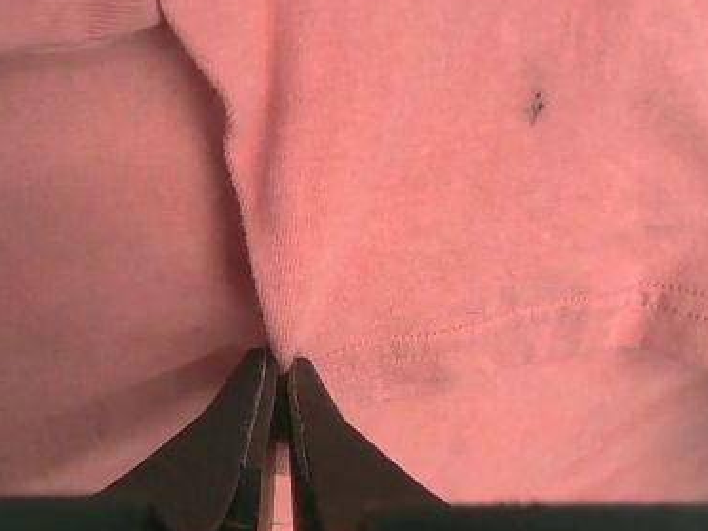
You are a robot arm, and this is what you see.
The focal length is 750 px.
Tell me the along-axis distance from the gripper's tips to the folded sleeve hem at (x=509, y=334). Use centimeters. 2.6cm
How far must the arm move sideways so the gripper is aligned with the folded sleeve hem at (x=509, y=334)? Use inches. right 2.2in
